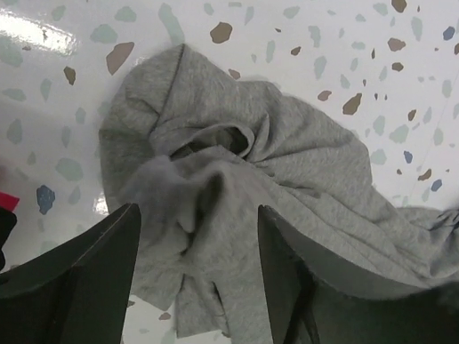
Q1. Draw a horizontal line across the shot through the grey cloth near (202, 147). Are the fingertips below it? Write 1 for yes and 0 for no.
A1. 1

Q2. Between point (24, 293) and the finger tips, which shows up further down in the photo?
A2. point (24, 293)

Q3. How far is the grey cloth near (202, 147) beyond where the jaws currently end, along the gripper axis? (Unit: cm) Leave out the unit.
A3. 10.0

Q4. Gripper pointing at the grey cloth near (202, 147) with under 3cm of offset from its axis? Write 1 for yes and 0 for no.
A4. 0

